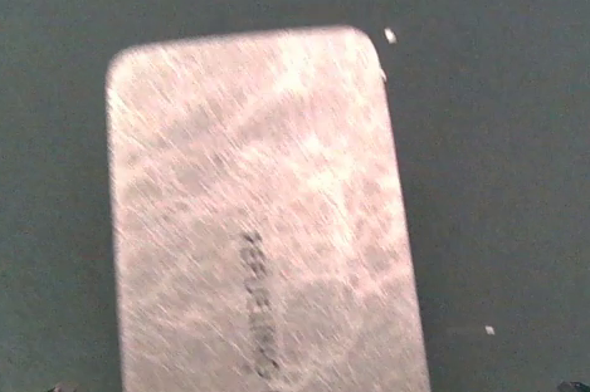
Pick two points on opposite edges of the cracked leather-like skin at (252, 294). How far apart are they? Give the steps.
True size ≈ 6.2 cm
Edges: (120, 304), (412, 282)
Size in pixels = √((412 − 120)² + (304 − 282)²) = 293 px
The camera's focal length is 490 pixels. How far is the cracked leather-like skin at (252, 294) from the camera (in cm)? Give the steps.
Depth = focal length × true size / size in pixels = 490 × 6.2 / 293 = 10.4 cm
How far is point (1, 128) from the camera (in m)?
0.145
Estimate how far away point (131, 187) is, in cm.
10.8
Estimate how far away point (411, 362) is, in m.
0.102
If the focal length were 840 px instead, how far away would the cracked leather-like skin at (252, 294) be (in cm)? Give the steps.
Depth = focal length × true size / size in pixels = 840 × 6.2 / 293 = 17.8 cm
